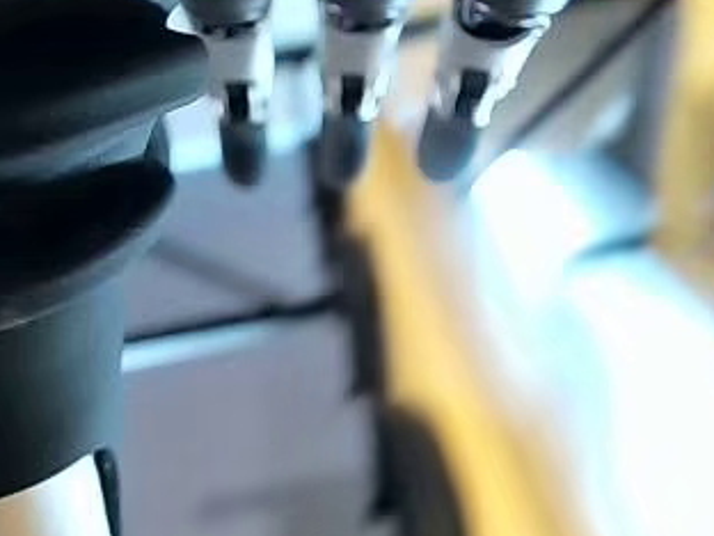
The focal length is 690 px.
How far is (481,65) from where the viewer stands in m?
0.16

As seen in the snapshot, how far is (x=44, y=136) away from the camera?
56mm

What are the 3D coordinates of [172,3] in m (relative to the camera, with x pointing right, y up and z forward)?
(-0.018, 0.026, 0.065)

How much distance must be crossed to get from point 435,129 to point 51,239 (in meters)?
0.13

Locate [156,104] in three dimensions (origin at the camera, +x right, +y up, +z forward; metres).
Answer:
(-0.019, 0.015, 0.063)

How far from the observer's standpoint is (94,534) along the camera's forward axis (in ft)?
0.27

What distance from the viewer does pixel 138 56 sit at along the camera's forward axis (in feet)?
0.20

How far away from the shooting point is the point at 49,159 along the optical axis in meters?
0.06

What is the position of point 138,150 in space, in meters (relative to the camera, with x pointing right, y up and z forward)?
(-0.022, 0.012, 0.067)

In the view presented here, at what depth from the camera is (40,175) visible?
0.194ft

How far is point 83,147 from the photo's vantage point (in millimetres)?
60

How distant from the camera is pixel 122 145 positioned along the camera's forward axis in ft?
0.21

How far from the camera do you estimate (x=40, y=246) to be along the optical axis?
6.0 centimetres
